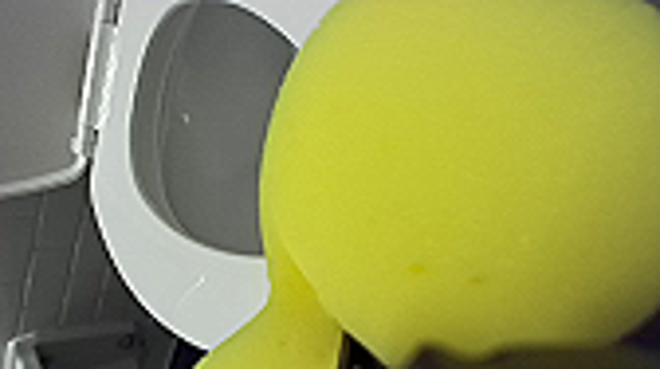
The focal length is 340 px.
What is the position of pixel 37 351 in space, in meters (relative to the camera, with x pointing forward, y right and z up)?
(0.836, -0.697, -0.403)

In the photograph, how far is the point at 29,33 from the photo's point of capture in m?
0.37

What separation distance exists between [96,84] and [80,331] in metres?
0.82

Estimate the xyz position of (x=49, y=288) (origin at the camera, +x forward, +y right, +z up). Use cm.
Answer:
(82.6, -65.9, -24.5)

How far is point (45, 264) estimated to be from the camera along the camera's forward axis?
2.615 feet

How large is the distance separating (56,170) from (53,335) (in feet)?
2.31

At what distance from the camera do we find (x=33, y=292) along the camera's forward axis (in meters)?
0.81

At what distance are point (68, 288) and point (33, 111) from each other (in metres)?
0.65

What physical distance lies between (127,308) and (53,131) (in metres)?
0.76

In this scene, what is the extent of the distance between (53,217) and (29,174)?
447 mm

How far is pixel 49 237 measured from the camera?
0.78 meters

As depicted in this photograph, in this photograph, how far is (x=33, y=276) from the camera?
2.597ft

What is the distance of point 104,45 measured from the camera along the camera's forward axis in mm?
392

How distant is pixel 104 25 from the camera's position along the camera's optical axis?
388mm

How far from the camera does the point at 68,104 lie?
1.334 feet

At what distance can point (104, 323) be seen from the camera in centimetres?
96.8

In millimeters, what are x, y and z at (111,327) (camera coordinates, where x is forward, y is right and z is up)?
(978, -599, -403)
